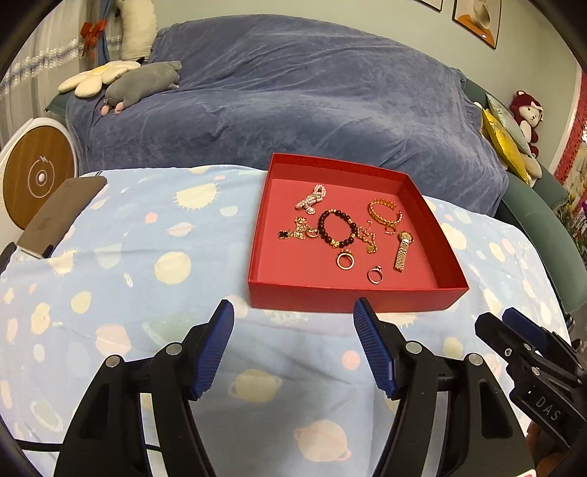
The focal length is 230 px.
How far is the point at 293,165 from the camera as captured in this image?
1.167 feet

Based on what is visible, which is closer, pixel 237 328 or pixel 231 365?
pixel 231 365

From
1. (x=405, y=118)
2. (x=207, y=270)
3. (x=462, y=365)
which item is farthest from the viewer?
(x=405, y=118)

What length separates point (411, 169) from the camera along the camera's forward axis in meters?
0.773

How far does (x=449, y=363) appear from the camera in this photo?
0.065 meters

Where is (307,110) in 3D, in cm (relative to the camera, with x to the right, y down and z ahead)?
(4.5, -48.6, 71.1)

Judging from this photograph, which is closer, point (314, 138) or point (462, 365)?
point (462, 365)

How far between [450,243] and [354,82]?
993 millimetres

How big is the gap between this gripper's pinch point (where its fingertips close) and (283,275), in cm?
12.0

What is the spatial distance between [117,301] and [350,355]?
0.253 m

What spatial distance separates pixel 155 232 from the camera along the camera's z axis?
0.262m

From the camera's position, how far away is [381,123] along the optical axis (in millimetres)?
754

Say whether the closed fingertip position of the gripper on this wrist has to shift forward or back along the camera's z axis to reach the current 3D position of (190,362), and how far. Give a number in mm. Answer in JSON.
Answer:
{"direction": "back", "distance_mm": 64}

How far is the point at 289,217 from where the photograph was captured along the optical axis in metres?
0.314

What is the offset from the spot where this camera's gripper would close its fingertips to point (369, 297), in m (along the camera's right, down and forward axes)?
(0.070, 0.012, 0.068)

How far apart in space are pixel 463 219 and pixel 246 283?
0.458 meters

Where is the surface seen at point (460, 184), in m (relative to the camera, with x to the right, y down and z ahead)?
(0.739, -0.277, 0.791)

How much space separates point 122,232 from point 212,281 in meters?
0.165

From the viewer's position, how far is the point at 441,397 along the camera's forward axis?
0.164 m

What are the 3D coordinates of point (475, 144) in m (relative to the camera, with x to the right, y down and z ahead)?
(0.985, -0.558, 0.851)

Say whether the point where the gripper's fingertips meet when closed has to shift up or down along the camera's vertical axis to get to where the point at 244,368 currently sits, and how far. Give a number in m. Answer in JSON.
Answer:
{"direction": "down", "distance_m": 0.071}

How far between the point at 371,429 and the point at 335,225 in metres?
0.256

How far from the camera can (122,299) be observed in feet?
0.634

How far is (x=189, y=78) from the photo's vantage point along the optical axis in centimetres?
90.9

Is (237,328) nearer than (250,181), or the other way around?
(237,328)

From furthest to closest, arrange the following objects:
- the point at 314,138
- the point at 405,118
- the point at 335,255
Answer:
the point at 405,118 > the point at 314,138 > the point at 335,255

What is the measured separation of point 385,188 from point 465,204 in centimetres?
78.3
